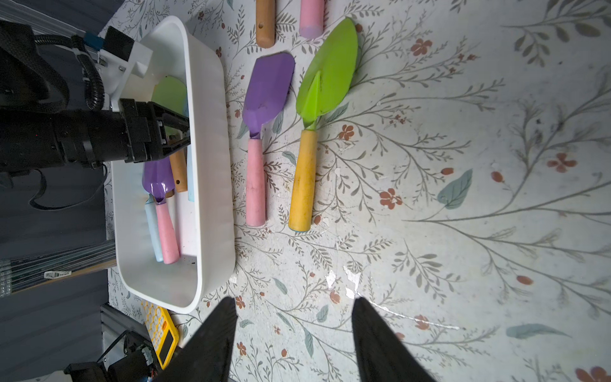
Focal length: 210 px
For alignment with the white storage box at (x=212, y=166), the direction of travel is left.
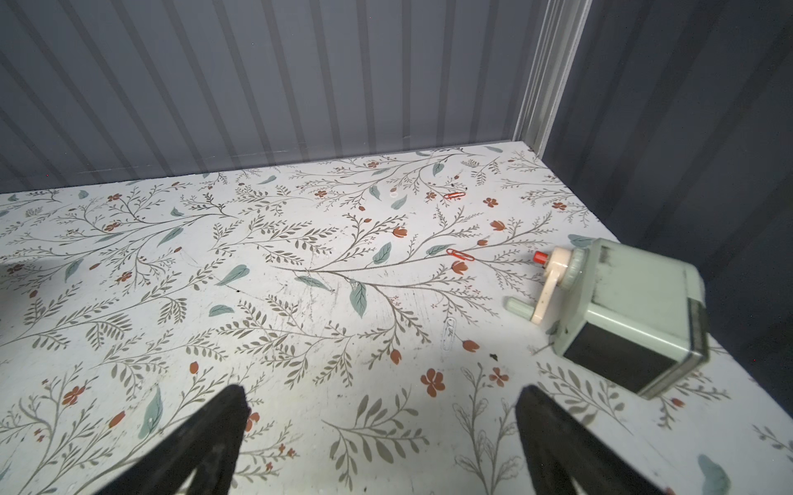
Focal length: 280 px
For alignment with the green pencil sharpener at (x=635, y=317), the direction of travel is right.
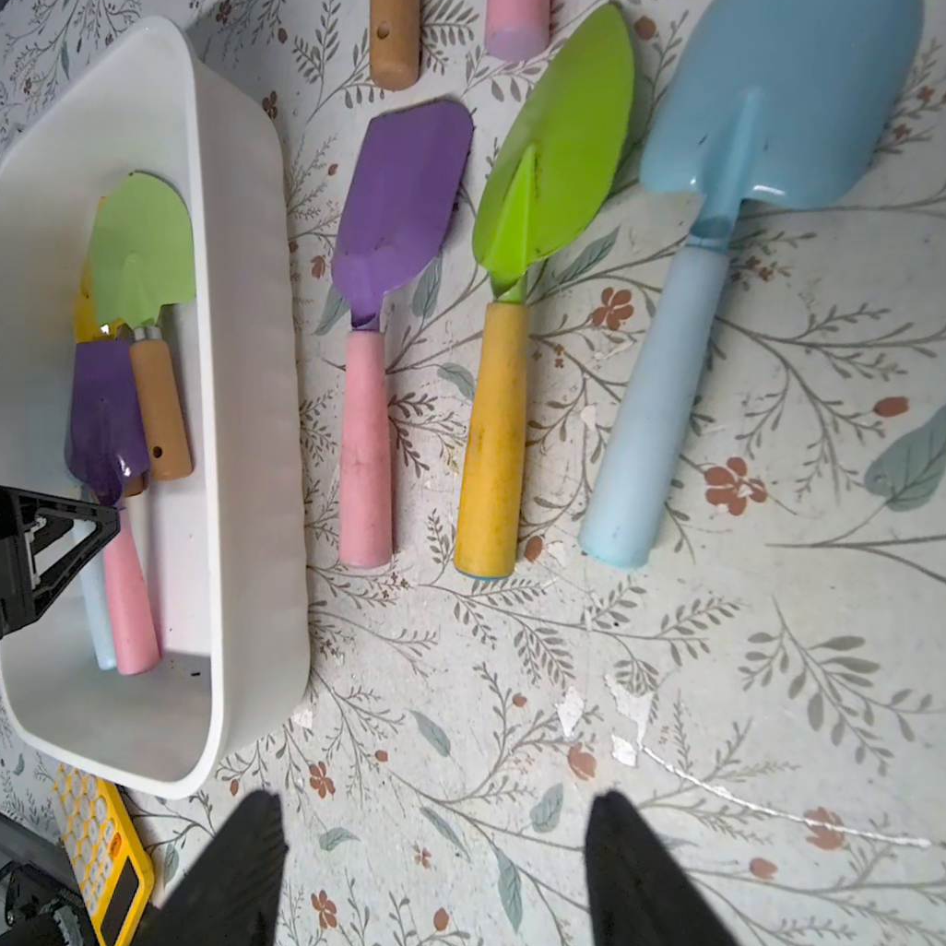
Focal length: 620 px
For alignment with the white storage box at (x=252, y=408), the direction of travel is left.
